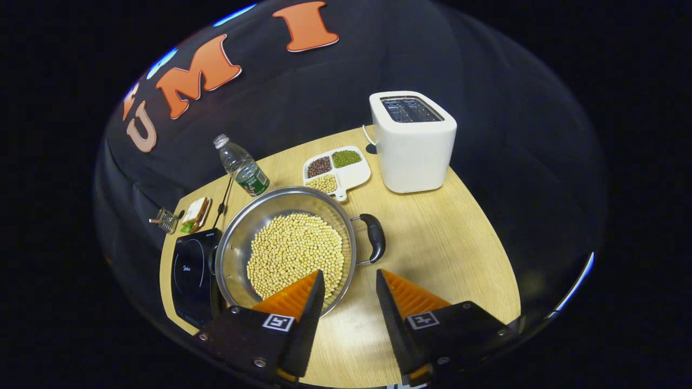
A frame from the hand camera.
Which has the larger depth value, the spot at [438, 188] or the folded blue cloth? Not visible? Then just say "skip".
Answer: skip
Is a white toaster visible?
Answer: Yes.
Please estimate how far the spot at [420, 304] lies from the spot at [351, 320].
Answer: Approximately 19.3 centimetres.
